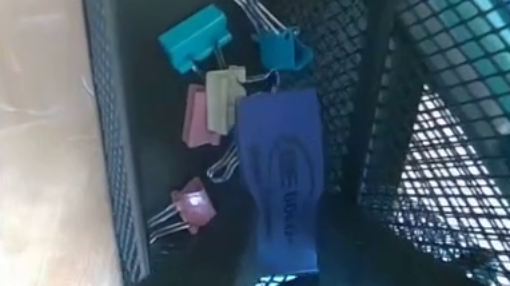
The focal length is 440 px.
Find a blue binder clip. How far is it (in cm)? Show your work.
Position in the image: (198, 36)
Edges: (171, 60), (227, 30)
Size in the image = √((227 − 171)² + (60 − 30)²) = 64 px
Physical size ≈ 1.6 cm
Depth = focal length × physical size ÷ size in the image = 440 × 1.6 ÷ 64 = 11.0 cm
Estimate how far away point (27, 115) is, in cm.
10.2
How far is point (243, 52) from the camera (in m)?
0.115
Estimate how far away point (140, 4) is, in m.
0.099
